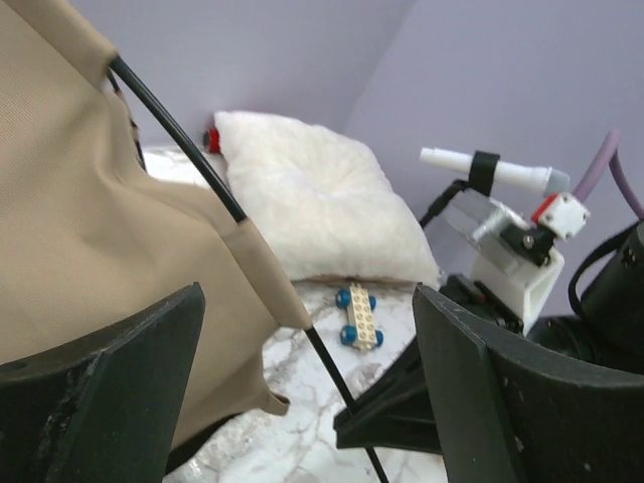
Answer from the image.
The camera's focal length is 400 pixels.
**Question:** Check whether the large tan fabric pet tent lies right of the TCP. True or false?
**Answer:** False.

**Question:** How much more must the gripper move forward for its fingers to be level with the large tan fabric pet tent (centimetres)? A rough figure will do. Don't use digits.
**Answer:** Three centimetres.

